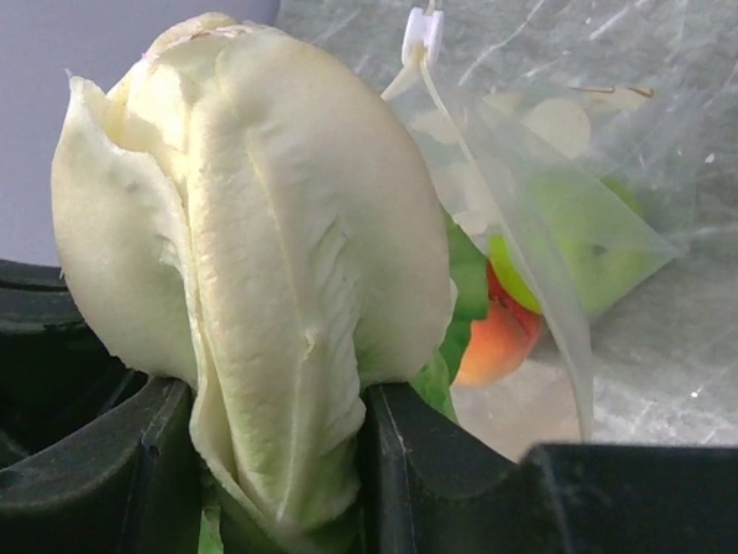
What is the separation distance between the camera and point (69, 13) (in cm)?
49.2

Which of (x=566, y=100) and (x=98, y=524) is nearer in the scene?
(x=98, y=524)

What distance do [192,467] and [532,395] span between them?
350mm

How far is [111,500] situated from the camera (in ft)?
0.215

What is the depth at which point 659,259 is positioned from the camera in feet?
1.192

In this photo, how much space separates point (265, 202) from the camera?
0.093 meters

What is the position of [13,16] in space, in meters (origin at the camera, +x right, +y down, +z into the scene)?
(-0.274, -0.201, 0.466)

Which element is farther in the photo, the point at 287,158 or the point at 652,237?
the point at 652,237

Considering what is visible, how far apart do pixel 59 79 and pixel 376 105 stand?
19.66 inches

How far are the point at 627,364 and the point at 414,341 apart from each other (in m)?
0.310

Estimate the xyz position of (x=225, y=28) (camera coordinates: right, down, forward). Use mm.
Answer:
(-24, -41, 103)

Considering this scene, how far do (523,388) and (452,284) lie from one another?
1.075ft

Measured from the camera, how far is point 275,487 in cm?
9.9

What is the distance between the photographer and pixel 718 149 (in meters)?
0.348

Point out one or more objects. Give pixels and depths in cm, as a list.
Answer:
- lettuce [250,247]: 9.3 cm
- bag [551,214]: 34.2 cm

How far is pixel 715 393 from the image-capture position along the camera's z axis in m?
0.352

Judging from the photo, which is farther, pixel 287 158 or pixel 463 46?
pixel 463 46

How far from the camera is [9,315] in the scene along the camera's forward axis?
136 millimetres
